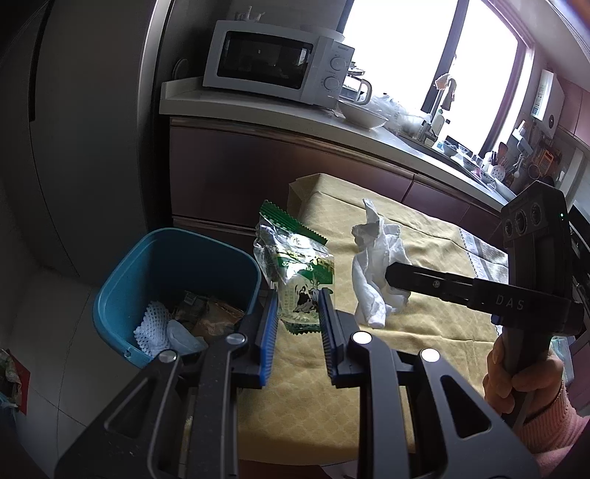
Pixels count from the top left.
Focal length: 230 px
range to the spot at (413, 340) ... 20.7 centimetres.
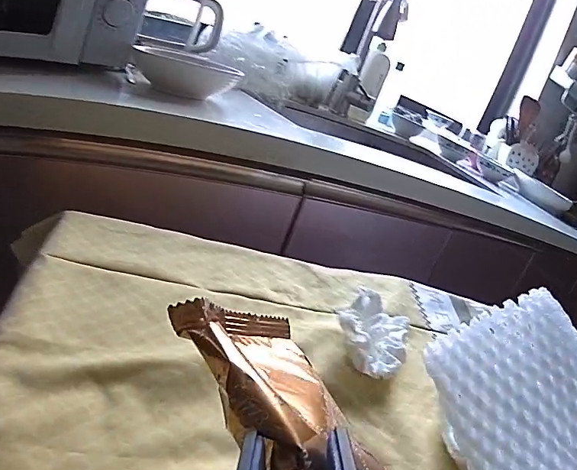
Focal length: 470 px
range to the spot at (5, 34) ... 54.9 centimetres.
